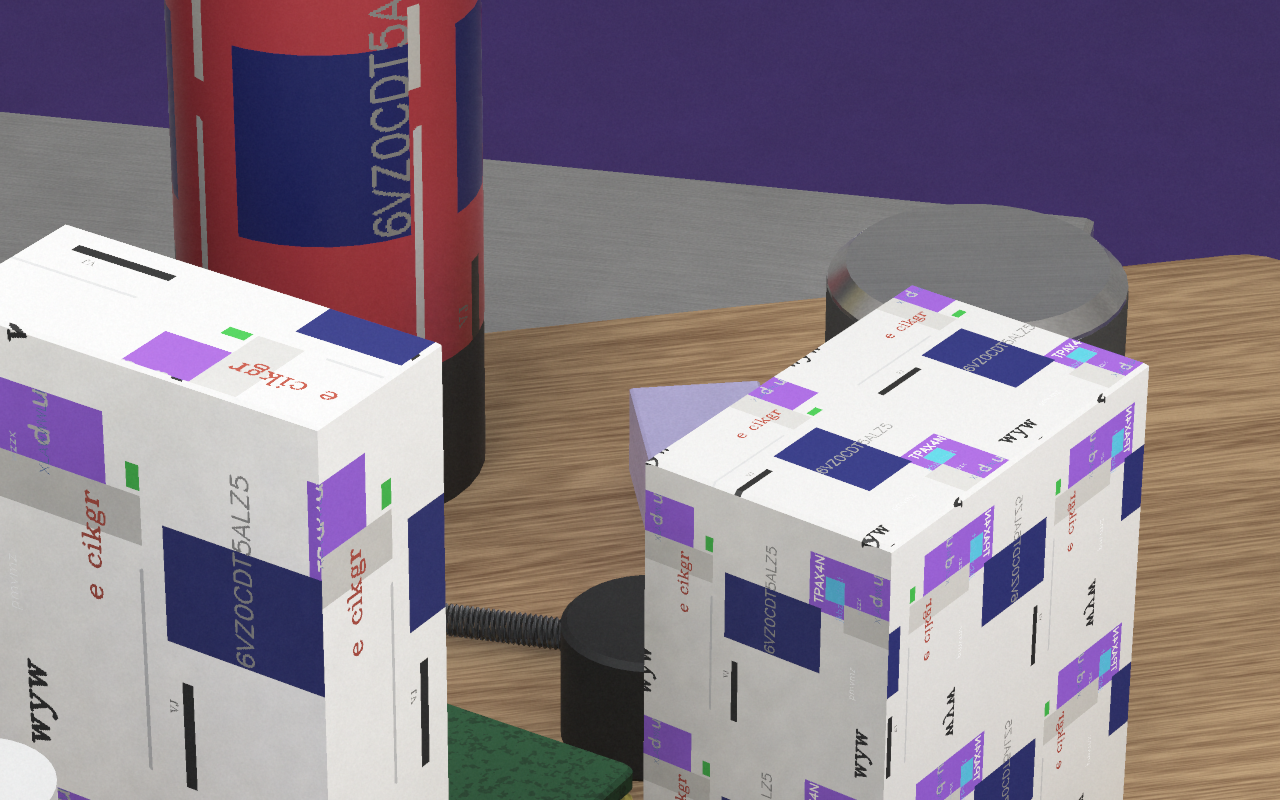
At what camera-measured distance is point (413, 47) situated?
1208 mm

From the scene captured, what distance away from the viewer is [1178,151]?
10.374ft

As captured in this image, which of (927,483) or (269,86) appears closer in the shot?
(927,483)

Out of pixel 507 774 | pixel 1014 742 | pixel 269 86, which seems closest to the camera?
pixel 1014 742

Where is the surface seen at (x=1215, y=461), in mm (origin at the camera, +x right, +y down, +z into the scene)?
(145, 16, 1295)

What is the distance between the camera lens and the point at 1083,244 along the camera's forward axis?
113.1 centimetres

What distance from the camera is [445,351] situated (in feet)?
4.114

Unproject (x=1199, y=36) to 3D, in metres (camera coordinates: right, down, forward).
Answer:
(0.361, -0.234, 3.310)

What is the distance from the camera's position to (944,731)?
3.243 feet

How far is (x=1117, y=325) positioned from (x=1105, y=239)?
195.2cm

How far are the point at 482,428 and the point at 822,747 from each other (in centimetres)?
32.0

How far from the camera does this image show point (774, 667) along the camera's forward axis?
3.215 feet

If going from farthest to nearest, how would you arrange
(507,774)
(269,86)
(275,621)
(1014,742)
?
1. (269,86)
2. (507,774)
3. (1014,742)
4. (275,621)

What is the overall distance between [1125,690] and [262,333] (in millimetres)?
209

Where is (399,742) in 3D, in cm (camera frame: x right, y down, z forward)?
(-4.6, 6.5, 97.4)

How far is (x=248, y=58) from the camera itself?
47.42 inches

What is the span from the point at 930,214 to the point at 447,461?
178mm

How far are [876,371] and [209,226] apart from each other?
0.895 ft

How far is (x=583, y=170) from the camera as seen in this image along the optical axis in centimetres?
143.9

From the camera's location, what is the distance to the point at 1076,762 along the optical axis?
1.040m

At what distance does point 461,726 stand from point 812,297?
0.276 meters

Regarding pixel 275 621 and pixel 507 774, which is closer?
pixel 275 621
